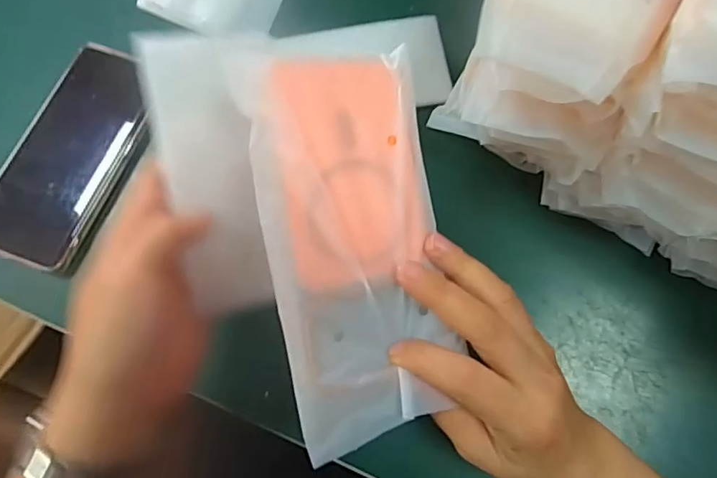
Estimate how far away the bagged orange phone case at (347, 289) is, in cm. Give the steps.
Edges: (314, 57), (387, 433)
True size ≈ 19.0 cm
Size in pixels = √((387 − 314)² + (433 − 57)²) = 383 px
Focal length ≈ 510 px
Distance from the camera = focal length × true size ÷ size in pixels = 510 × 19.0 ÷ 383 = 25.3 cm
